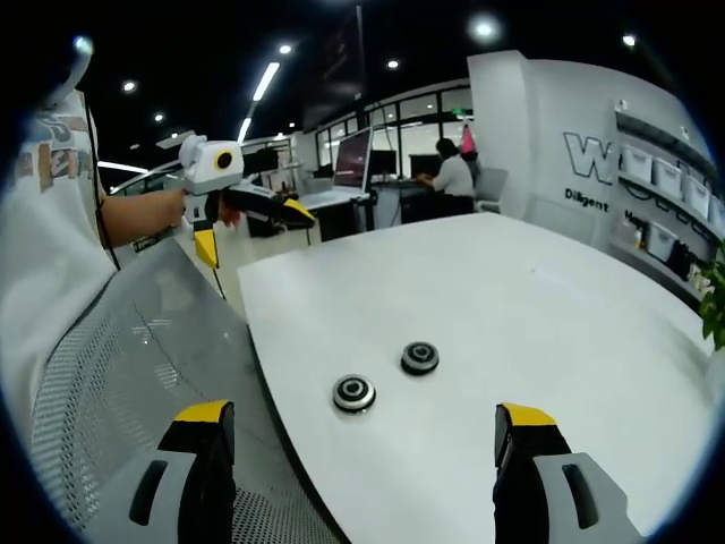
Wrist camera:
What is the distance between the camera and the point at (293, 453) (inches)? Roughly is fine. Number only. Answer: 8
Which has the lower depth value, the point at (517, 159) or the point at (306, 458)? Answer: point at (306, 458)
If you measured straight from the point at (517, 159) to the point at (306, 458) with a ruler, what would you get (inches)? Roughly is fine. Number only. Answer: 105
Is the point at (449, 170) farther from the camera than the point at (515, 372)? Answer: Yes.
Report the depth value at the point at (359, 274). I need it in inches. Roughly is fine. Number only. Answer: 19
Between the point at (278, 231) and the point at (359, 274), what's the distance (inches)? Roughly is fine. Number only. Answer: 131
